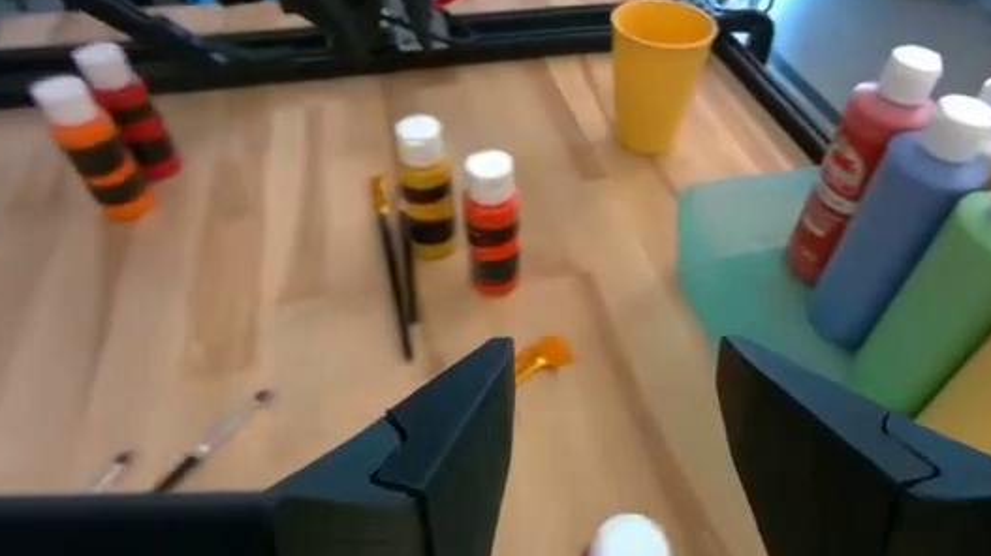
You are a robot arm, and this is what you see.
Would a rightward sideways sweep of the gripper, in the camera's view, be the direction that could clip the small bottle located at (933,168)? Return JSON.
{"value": "yes"}
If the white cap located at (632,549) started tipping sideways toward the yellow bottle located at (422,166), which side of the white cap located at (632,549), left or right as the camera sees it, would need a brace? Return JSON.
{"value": "left"}
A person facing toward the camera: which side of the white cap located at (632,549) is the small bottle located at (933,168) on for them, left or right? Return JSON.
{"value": "left"}
